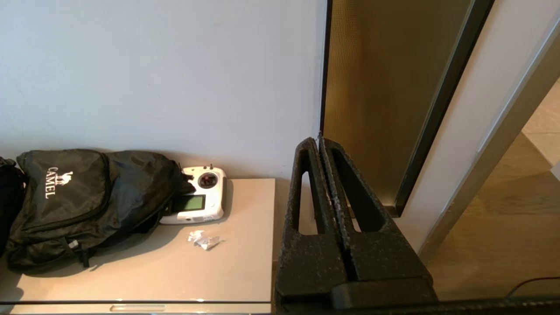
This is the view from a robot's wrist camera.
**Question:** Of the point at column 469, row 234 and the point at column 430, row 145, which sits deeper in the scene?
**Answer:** For the point at column 469, row 234 versus the point at column 430, row 145, the deeper object is the point at column 469, row 234.

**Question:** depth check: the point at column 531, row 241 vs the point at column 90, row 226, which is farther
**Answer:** Depth comparison of the point at column 531, row 241 and the point at column 90, row 226: the farther is the point at column 531, row 241.

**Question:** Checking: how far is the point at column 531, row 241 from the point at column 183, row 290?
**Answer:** The real-world distance between the point at column 531, row 241 and the point at column 183, row 290 is approximately 1700 mm.

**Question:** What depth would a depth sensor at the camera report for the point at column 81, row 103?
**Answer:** From the viewpoint of this photo, the point at column 81, row 103 is 671 mm away.

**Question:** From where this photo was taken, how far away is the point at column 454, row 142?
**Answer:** The point at column 454, row 142 is at a depth of 735 mm.

